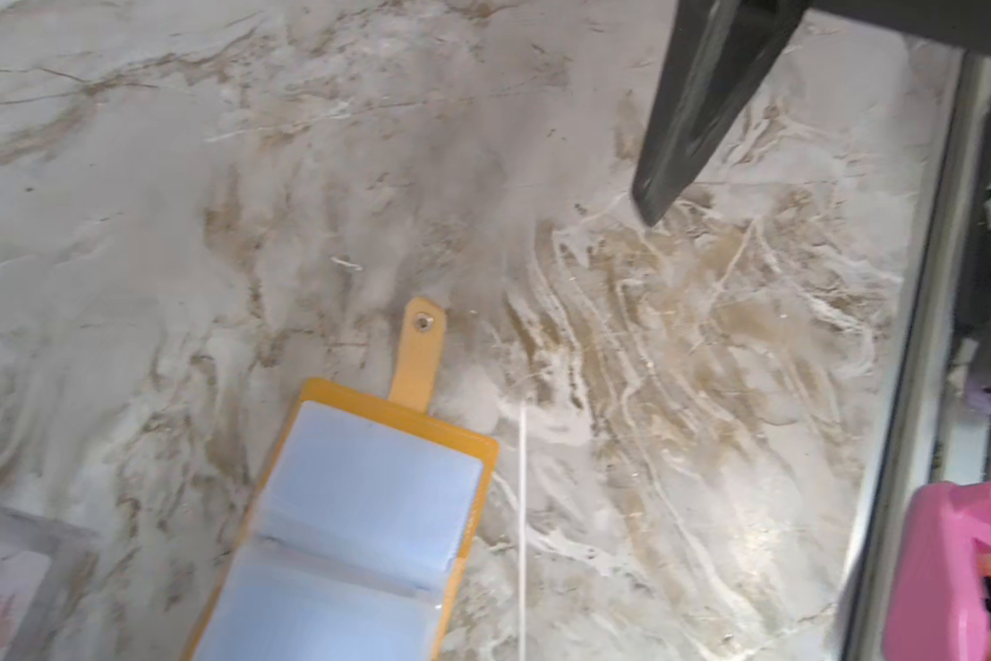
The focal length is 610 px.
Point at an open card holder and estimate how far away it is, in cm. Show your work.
Pixel: (340, 588)
Endpoints: (251, 507), (460, 579)
Apparent size = √((460 - 251)² + (579 - 507)²) = 221 px
True size ≈ 10.1 cm
Distance from the camera = focal length × true size / apparent size = 610 × 10.1 / 221 = 27.9 cm
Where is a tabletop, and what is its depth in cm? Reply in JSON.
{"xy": [137, 178], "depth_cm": 34.9}
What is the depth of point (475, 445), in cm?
30.8
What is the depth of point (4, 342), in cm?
30.5
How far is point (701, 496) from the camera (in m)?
0.316
